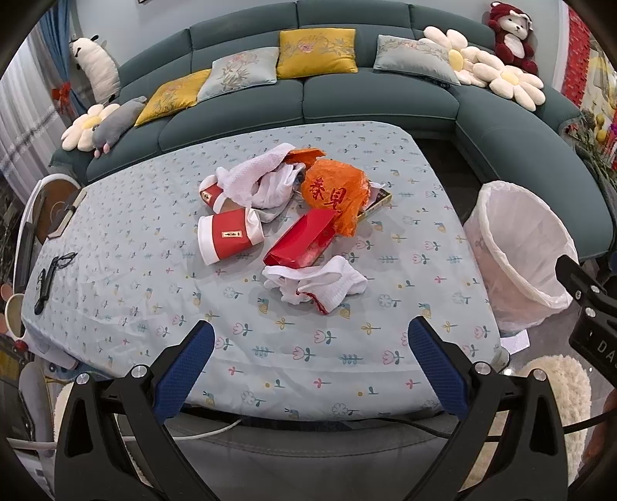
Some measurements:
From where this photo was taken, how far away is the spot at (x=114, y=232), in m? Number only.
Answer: 0.402
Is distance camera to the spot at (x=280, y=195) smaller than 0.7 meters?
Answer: yep
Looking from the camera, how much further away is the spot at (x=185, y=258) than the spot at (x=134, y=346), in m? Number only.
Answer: 0.080
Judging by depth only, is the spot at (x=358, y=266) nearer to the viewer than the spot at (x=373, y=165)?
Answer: yep
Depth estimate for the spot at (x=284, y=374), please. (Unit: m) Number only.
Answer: 0.227
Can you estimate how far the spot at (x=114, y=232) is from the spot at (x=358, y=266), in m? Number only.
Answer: 0.517
